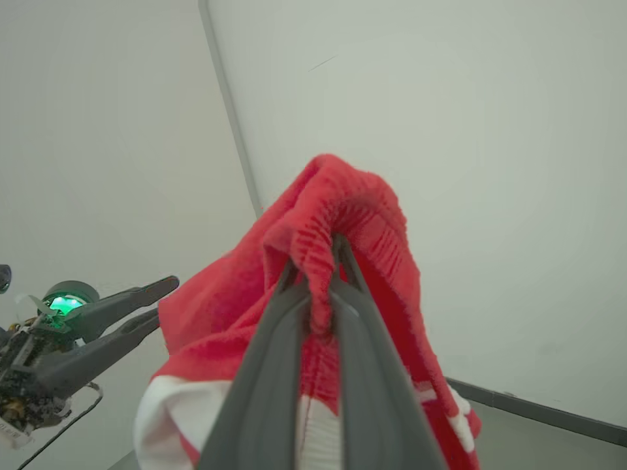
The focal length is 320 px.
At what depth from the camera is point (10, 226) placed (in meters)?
0.520

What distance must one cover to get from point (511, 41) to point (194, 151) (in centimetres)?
62.3

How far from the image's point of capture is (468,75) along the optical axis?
45.5 cm

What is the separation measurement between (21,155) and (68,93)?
13.8 centimetres

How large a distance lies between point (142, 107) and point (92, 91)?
0.298 ft

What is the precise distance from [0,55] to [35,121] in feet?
0.367

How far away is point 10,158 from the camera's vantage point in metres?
0.511

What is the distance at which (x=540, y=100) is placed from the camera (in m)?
0.417

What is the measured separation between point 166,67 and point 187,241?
38.3 cm

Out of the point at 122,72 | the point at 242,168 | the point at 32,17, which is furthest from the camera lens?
the point at 242,168

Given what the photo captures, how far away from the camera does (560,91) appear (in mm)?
402

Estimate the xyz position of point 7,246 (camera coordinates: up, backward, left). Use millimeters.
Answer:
(-20, -521, 525)

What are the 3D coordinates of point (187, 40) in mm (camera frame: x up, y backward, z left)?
(434, -695, 279)

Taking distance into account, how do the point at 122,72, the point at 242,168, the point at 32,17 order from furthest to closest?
the point at 242,168
the point at 122,72
the point at 32,17

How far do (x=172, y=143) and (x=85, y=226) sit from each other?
246 mm

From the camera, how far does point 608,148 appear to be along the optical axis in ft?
1.295

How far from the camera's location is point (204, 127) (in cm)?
74.5

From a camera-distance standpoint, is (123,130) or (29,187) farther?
(123,130)

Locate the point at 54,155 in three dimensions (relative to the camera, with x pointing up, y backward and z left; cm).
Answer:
(14.3, -55.4, 46.6)

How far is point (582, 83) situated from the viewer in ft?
1.266

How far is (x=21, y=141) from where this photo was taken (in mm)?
520

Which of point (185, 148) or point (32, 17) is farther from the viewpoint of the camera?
point (185, 148)
